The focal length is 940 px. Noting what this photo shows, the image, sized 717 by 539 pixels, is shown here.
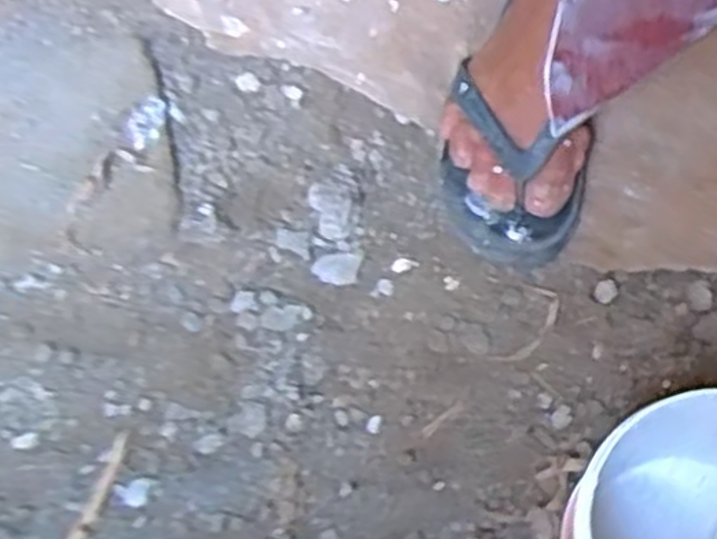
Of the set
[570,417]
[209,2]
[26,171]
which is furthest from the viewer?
[209,2]

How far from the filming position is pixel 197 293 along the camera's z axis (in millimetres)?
695

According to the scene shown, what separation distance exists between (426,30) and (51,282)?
0.346 m

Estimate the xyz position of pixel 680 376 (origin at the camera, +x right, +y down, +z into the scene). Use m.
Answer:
(0.231, 0.076, 0.654)

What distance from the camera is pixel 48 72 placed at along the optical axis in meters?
0.766

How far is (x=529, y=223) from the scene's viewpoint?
0.684 meters

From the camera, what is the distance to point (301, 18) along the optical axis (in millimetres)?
790

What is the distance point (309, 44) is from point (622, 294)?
320mm

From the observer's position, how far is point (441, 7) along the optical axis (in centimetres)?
77.8

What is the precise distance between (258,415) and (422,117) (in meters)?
0.265

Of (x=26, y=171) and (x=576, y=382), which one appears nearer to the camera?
(x=576, y=382)

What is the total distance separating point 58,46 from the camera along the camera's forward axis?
78.3cm

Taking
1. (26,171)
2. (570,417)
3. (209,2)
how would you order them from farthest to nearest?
(209,2) > (26,171) > (570,417)

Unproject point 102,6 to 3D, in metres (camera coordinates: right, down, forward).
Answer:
(-0.203, -0.210, 0.800)

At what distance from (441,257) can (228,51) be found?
0.819 ft

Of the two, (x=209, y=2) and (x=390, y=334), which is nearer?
(x=390, y=334)

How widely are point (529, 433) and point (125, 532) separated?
0.273m

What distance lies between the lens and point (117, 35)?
78.3 cm

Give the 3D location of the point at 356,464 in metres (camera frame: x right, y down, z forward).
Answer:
(-0.001, 0.132, 0.637)

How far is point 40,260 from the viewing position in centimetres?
69.7

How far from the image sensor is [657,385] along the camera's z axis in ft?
2.134

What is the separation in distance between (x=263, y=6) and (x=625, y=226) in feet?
1.144

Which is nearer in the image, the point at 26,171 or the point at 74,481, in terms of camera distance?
the point at 74,481
